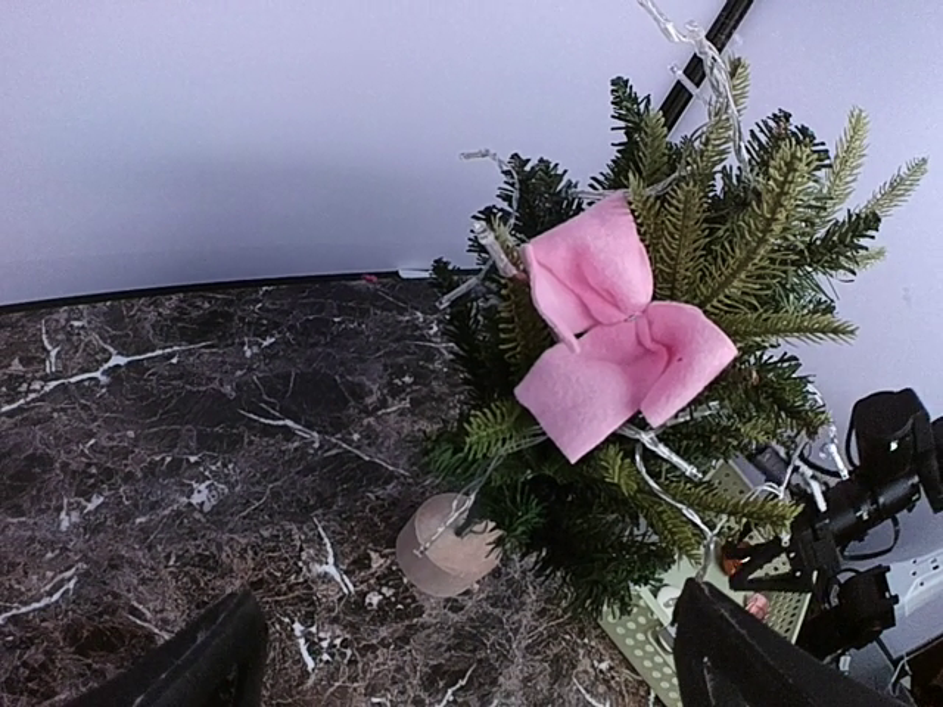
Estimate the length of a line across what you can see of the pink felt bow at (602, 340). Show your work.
Physical size ~ 7.9 cm
Opposite edges: (530, 243), (662, 422)
Size in pixels = sqrt((662 - 530)**2 + (422 - 243)**2) = 222 px
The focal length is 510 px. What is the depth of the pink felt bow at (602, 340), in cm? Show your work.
Distance from the camera = focal length * physical size / size in pixels = 510 * 7.9 / 222 = 18.1 cm
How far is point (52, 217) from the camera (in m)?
0.368
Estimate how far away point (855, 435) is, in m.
0.337
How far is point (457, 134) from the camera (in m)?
0.602
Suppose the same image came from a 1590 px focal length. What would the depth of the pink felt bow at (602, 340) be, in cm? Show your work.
Distance from the camera = focal length * physical size / size in pixels = 1590 * 7.9 / 222 = 56.6 cm
